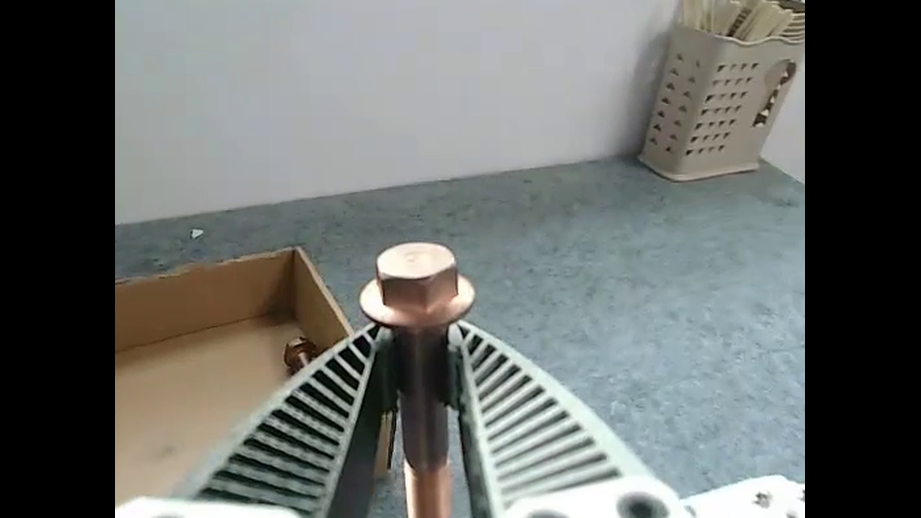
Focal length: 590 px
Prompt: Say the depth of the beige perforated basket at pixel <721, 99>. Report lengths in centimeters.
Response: 62.9 cm

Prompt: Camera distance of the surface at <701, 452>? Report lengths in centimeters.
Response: 36.2 cm

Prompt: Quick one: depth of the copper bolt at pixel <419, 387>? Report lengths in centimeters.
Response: 11.8 cm

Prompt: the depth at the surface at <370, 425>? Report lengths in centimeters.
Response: 10.4 cm

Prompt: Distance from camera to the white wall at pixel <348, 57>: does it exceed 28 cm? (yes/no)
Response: Yes

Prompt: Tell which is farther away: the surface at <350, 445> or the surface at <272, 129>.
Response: The surface at <272, 129>

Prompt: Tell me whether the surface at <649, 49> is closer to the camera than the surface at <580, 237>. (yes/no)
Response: No

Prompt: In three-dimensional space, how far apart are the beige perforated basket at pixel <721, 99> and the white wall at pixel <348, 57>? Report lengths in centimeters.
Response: 39.4 cm

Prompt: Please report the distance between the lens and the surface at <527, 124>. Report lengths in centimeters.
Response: 61.3 cm

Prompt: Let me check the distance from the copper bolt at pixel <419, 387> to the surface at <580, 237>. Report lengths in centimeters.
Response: 44.6 cm

